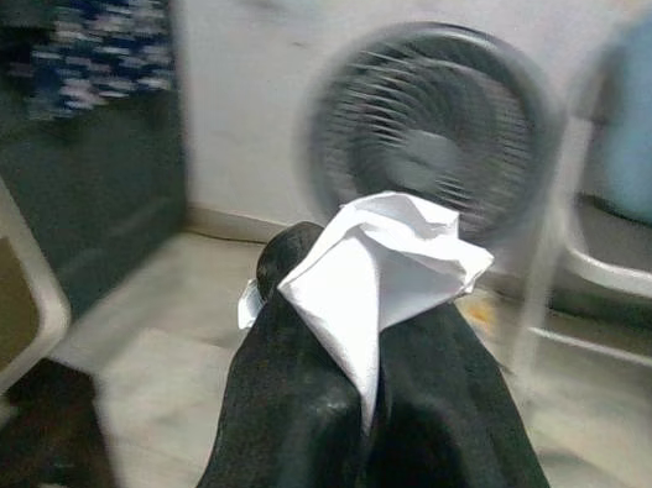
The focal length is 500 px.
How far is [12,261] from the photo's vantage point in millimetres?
437

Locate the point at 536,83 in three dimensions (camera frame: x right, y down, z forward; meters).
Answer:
(0.196, -0.150, 0.473)

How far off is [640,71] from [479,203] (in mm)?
656

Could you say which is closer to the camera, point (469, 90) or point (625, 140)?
point (469, 90)

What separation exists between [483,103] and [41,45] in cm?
79.6

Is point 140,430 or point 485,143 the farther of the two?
point 140,430

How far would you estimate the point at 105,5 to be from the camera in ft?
3.262

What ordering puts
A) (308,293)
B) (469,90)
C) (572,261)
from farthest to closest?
(572,261), (469,90), (308,293)

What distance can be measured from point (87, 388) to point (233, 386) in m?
0.560

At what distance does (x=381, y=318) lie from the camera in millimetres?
65

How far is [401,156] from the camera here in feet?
1.673

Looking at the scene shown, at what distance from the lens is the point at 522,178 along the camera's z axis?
1.670ft

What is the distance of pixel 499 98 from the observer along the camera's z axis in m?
0.487

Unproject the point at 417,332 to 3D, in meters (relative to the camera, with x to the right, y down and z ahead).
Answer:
(0.012, 0.011, 0.065)

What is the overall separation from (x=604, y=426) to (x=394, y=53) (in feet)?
2.954

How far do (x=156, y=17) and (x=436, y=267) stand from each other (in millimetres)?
1195

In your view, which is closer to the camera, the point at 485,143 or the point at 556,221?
the point at 485,143

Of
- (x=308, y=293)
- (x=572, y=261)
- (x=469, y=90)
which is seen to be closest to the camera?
(x=308, y=293)

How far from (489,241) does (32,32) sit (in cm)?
82.7

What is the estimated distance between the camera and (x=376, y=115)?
50.7 centimetres

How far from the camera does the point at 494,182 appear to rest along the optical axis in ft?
1.697

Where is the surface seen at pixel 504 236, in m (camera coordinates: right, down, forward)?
(0.184, -0.008, 0.531)

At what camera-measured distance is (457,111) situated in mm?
496
